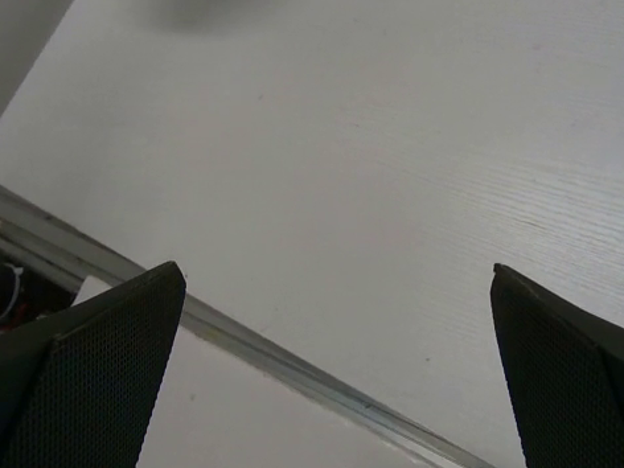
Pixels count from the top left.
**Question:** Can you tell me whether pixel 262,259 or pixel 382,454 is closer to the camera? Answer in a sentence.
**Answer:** The closer one is pixel 382,454.

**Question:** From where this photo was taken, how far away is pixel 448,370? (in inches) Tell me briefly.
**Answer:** Depth: 13.5 inches.

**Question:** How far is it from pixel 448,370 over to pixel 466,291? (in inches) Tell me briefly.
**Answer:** Around 2.2 inches.

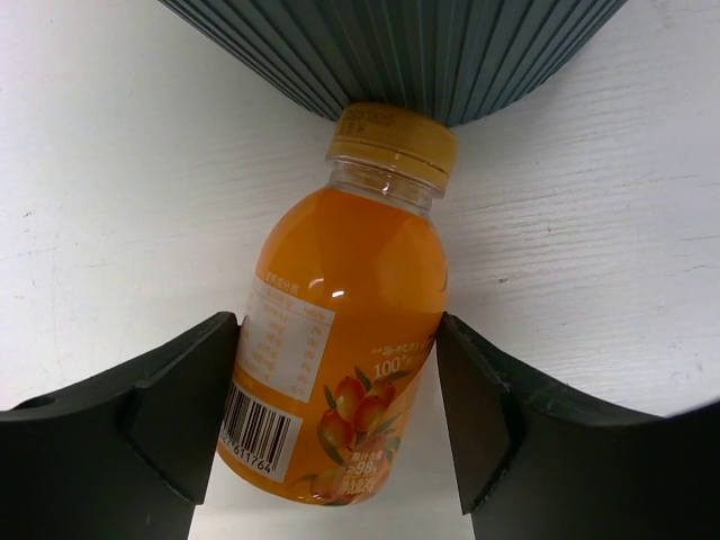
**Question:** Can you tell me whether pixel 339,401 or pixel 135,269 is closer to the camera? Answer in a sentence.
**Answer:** The closer one is pixel 339,401.

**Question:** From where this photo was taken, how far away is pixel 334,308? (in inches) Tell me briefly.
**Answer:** Depth: 4.5 inches.

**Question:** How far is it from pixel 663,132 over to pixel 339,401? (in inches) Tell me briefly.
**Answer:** Around 5.8 inches.

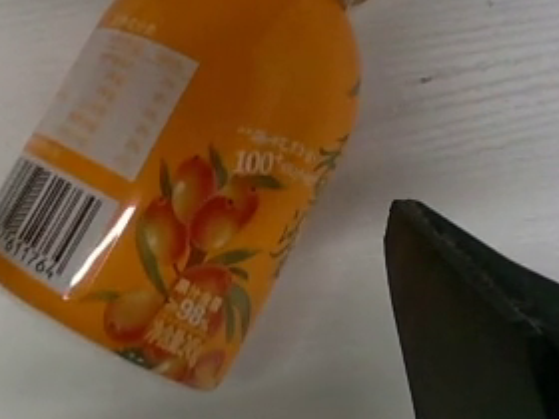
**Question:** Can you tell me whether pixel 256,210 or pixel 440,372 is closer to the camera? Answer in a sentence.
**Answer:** The closer one is pixel 440,372.

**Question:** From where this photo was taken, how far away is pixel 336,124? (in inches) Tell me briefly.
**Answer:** Depth: 6.6 inches.

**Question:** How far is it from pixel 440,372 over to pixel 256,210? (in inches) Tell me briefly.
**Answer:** Around 2.0 inches.

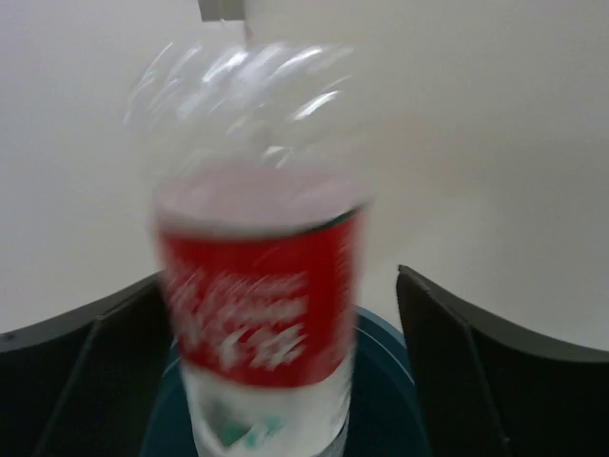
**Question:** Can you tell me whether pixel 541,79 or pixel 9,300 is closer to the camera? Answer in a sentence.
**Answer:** The closer one is pixel 541,79.

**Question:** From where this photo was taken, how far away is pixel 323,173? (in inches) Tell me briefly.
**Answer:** Depth: 19.8 inches.

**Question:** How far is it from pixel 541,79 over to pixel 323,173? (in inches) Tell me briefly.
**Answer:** Around 10.8 inches.

